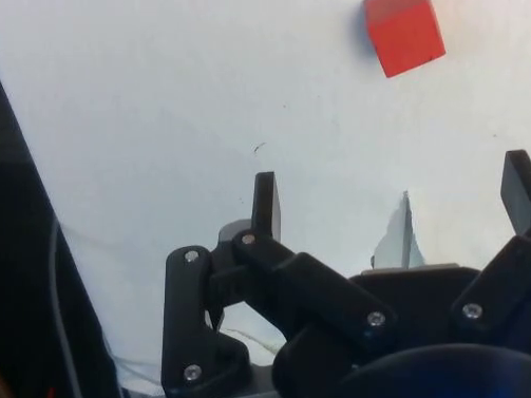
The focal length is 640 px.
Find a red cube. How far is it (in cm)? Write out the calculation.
Pixel: (403, 34)
Opposite edges: (369, 40), (437, 21)
Size in pixels = √((437 − 369)² + (40 − 21)²) = 71 px
Actual size ≈ 5.2 cm
Depth = focal length × actual size ÷ size in pixels = 640 × 5.2 ÷ 71 = 46.9 cm
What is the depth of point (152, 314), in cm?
81.4
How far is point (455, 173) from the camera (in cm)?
64.0
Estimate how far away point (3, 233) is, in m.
1.462
